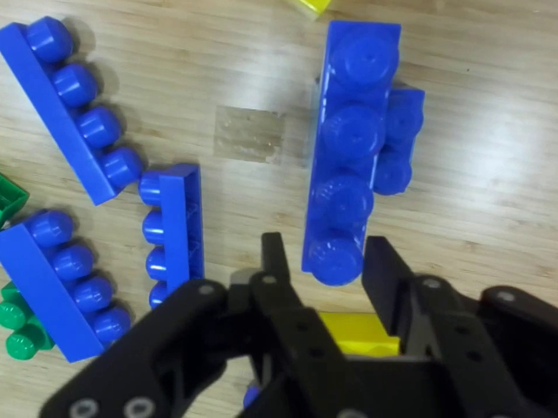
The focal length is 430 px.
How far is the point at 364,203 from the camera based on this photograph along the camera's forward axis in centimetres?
20.2

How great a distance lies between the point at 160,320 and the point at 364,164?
13.3 centimetres

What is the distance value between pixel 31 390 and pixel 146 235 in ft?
0.772

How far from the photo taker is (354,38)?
0.180 metres

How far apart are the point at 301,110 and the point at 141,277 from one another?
192 mm

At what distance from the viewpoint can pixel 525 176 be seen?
30.8cm

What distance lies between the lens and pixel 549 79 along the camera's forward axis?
0.285 metres

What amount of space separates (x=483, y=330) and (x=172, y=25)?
26.7cm

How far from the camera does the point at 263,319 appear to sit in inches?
4.11

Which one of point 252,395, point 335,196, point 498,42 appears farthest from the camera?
point 252,395

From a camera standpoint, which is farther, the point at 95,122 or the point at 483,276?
the point at 483,276

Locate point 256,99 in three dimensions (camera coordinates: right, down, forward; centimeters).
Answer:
(-1.6, -7.7, 30.0)

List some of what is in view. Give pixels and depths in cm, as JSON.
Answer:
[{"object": "bottom blue block", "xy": [400, 137], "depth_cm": 24.3}]

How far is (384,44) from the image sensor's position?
0.586ft

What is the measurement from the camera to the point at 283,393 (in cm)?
8.5

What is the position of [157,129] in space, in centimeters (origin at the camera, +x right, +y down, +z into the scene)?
(-9.0, -5.9, 31.2)

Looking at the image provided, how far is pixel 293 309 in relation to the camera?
0.342 feet

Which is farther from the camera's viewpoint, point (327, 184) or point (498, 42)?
point (498, 42)
